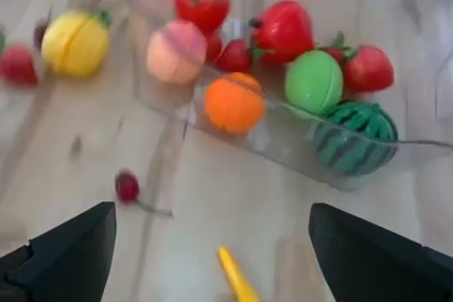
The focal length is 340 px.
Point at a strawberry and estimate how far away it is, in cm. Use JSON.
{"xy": [233, 61], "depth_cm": 31.8}
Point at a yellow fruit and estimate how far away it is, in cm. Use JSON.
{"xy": [75, 46], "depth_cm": 27.7}
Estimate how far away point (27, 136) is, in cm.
27.4
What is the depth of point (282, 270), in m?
0.266
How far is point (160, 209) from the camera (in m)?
0.269
